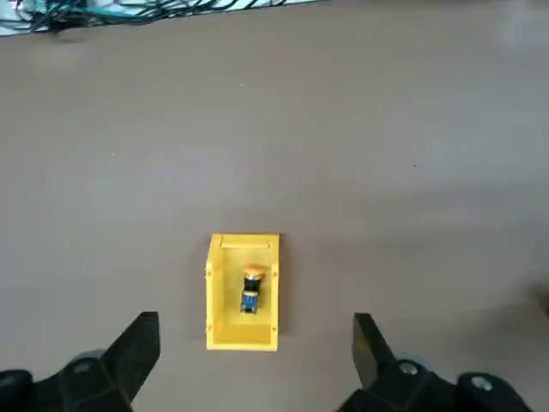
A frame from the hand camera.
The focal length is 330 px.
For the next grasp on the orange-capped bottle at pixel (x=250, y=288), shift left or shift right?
left
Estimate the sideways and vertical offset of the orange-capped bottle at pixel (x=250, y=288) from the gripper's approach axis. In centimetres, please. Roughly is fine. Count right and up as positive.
[-4, -13]
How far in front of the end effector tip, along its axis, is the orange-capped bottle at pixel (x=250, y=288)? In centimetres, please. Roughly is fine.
40
